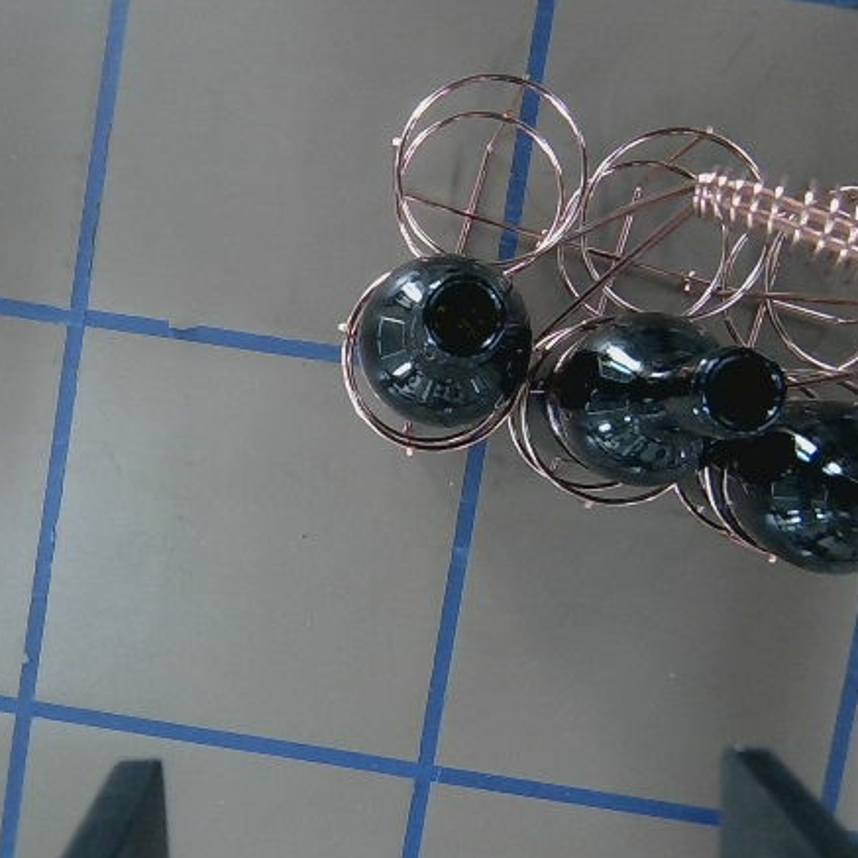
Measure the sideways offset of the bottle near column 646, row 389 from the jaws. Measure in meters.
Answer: 0.089 m right.
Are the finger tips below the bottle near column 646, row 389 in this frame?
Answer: Yes.
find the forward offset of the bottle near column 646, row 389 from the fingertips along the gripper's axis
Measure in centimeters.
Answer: Roughly 17.7 cm.
